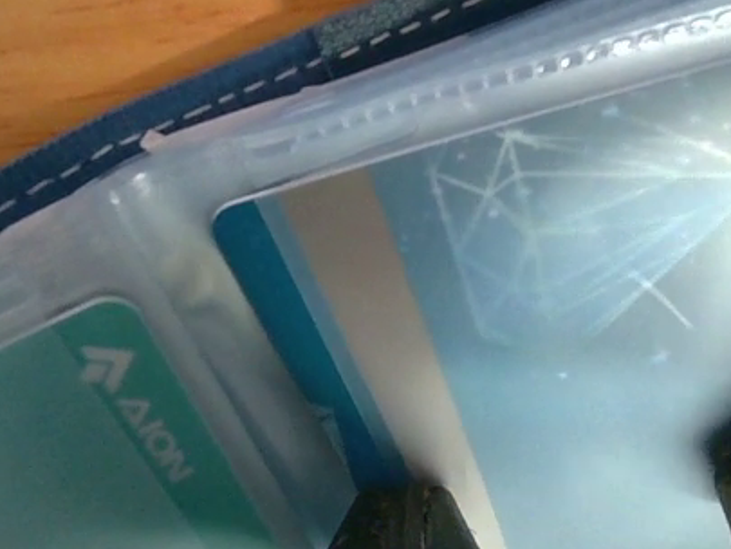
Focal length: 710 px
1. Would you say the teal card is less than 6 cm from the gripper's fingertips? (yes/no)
yes
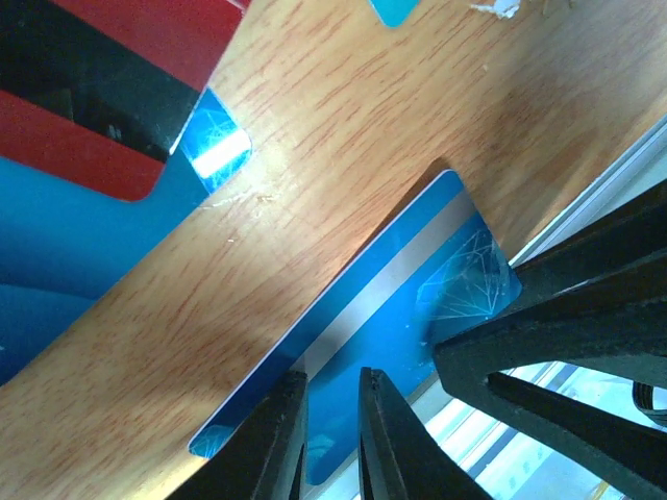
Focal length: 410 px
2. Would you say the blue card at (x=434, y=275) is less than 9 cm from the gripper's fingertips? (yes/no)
yes
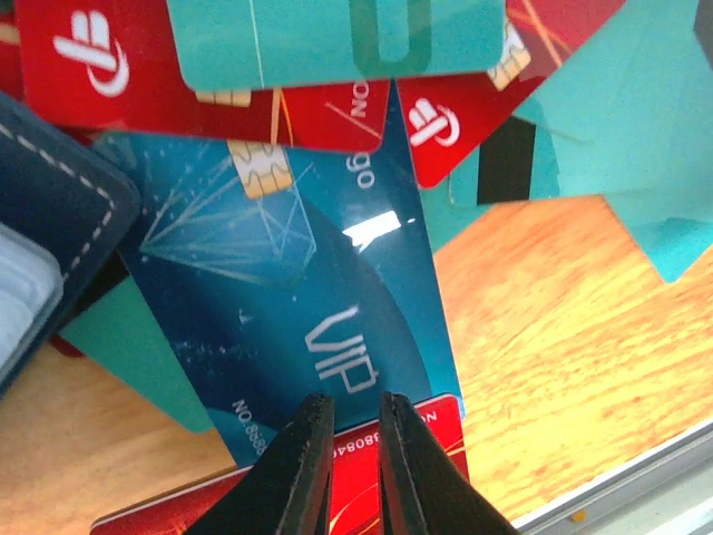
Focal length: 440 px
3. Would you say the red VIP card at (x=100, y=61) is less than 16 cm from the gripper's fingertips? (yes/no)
yes
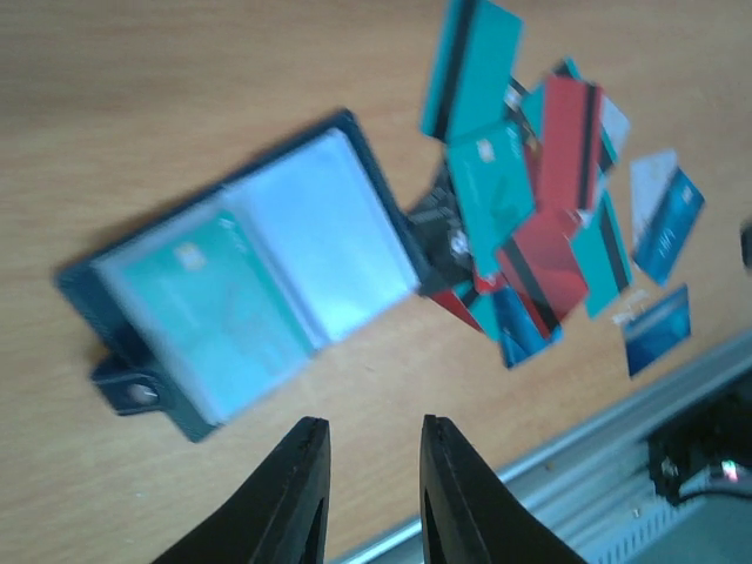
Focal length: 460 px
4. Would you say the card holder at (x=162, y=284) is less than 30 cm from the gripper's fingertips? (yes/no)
yes
